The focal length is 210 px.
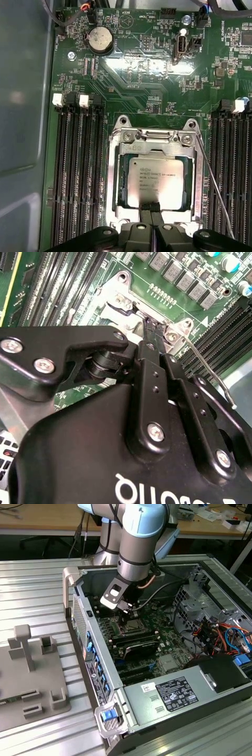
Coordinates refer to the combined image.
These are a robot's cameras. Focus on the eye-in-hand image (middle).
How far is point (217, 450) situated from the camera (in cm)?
7.5

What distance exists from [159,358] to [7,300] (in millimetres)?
94

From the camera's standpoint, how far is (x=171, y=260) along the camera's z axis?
12.3 cm

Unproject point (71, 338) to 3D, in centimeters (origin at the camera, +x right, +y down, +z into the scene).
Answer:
(-2.5, -1.8, 9.6)

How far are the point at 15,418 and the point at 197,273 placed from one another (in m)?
0.13

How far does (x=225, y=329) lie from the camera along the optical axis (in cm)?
15.0

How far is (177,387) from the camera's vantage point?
108mm

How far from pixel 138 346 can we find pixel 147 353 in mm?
10

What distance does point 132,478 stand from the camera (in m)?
0.06

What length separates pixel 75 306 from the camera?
147 millimetres

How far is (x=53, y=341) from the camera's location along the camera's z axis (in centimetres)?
8.8

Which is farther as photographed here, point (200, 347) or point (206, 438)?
point (200, 347)

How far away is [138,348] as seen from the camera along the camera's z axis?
127 mm

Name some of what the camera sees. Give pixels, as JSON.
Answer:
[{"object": "board", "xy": [218, 378]}]

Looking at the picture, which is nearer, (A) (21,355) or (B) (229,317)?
(A) (21,355)

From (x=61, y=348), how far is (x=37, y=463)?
0.05 metres

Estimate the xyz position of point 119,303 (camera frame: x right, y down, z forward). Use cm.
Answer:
(-0.4, -5.0, 14.0)

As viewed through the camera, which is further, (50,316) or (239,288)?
(50,316)
